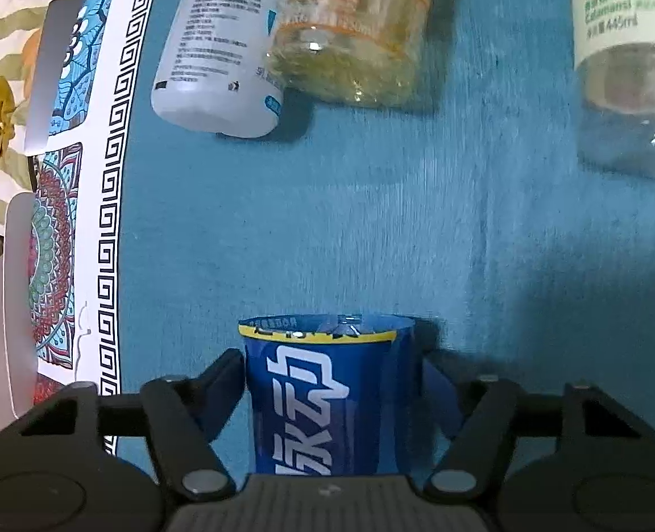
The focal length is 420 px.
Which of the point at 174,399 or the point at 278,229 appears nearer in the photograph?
the point at 174,399

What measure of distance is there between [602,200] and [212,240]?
0.185 metres

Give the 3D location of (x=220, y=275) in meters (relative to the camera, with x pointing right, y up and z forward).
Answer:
(-0.056, -0.005, 0.217)

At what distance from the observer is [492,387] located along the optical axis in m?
0.089

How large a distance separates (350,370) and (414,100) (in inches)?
4.63

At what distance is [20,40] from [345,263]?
3.394 ft

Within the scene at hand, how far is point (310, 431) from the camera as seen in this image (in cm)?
11.4

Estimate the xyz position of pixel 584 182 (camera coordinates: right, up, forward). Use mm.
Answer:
(97, 31, 137)

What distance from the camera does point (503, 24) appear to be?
5.82 inches

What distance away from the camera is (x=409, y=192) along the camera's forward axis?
17.0cm

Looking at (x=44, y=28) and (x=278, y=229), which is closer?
(x=278, y=229)

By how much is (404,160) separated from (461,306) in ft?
0.210

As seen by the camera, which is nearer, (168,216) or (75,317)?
(168,216)

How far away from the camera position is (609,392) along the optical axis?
5.19 inches

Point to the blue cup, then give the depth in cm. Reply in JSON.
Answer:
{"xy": [328, 392], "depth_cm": 11.2}

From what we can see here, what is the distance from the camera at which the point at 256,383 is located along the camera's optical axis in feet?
0.399

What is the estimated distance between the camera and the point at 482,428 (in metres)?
0.071

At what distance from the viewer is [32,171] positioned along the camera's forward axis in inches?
27.60
